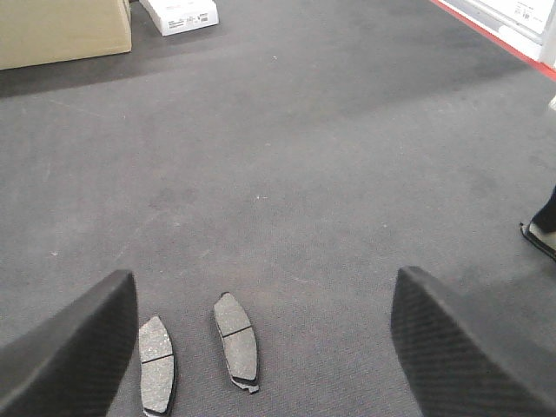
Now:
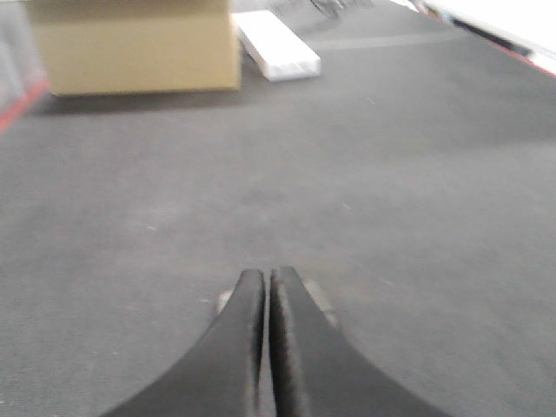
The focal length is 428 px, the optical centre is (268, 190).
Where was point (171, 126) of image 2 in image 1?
[60, 112]
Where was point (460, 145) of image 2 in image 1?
[362, 107]
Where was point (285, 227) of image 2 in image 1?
[198, 231]
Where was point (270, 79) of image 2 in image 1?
[164, 33]
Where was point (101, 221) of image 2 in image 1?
out of view
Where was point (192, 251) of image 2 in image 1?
[103, 276]
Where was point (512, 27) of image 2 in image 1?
out of view
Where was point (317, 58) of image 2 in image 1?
[213, 5]
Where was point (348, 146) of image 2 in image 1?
[255, 119]
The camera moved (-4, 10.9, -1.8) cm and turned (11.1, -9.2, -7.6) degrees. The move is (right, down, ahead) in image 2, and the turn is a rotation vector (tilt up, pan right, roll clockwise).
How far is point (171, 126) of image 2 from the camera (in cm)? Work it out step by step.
Match in image 1: (60, 112)
Lens distortion: small
Without the rotation = (60, 112) rotated by (-11.1, 9.2, 7.6) degrees = (148, 178)
Disparity in y = 178 − 126 = 52 px
Pixels from centre = 178 − 190 = -12 px
Depth = (focal length × move down − pixels from centre × move ahead) / disparity = (428 × 10.9 − (-12) × (-1.8)) / 52 = (4665.2 − 21.6) / 52 = 4643.6 / 52 = 89.3 cm
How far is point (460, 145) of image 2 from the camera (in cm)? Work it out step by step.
Match in image 1: (362, 107)
Lens distortion: small
Without the rotation = (362, 107) rotated by (-11.1, 9.2, 7.6) degrees = (440, 207)
Disparity in y = 207 − 145 = 62 px
Pixels from centre = 207 − 190 = 17 px
Depth = (focal length × move down − pixels from centre × move ahead) / disparity = (428 × 10.9 − 17 × (-1.8)) / 62 = (4665.2 − (-30.6)) / 62 = 4695.8 / 62 = 75.7 cm
